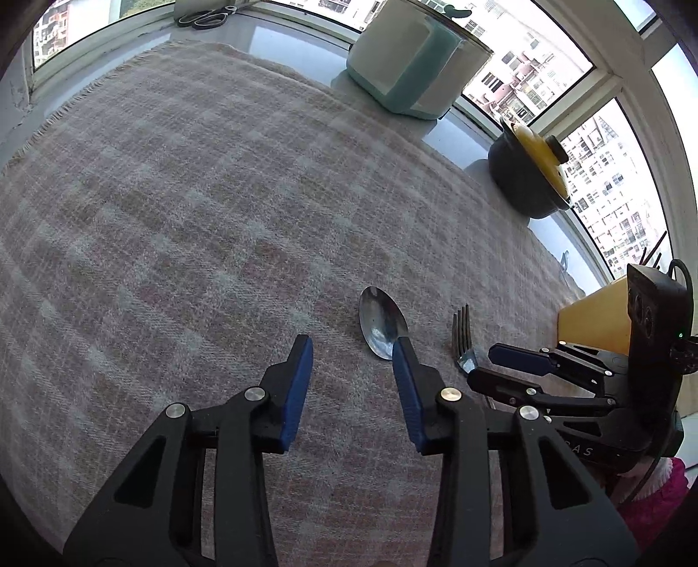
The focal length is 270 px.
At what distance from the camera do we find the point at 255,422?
6.6cm

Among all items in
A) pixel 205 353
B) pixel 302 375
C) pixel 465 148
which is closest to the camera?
pixel 302 375

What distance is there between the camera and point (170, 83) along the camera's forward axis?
0.565 feet

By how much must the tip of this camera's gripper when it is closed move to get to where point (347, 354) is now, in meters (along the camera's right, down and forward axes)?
(-0.001, 0.012, 0.023)

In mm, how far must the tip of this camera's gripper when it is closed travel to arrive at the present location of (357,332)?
32

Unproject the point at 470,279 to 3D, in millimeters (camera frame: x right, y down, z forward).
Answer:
(110, 4, 228)

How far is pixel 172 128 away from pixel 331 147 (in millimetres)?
141

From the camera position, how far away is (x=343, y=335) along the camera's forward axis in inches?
6.21

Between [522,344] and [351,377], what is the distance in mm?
197

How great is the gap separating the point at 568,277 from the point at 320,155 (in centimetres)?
45.6

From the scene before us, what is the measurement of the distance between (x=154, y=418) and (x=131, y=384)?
0.021 meters

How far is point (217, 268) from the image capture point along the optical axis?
0.140m

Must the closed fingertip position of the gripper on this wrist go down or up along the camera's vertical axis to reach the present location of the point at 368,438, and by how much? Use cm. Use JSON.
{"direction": "down", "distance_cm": 6.1}

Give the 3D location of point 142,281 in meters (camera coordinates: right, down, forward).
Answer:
(-0.115, 0.003, 0.117)

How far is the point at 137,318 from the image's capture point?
0.109m

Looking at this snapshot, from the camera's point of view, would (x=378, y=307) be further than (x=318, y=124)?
No

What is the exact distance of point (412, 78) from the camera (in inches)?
8.67

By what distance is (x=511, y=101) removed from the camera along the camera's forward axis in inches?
67.26

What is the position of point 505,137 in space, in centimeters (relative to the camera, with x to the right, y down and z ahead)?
(23.0, -20.4, 31.1)

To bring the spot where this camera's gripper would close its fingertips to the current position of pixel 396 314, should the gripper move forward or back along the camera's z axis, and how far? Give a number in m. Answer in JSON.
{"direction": "forward", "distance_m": 0.043}

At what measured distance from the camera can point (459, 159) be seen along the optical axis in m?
0.322

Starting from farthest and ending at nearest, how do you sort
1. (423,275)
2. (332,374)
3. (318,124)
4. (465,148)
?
(465,148) → (318,124) → (423,275) → (332,374)

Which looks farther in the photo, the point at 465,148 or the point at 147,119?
the point at 465,148

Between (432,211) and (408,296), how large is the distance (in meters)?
0.098

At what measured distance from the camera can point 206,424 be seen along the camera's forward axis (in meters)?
0.063

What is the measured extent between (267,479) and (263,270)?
4.70 inches
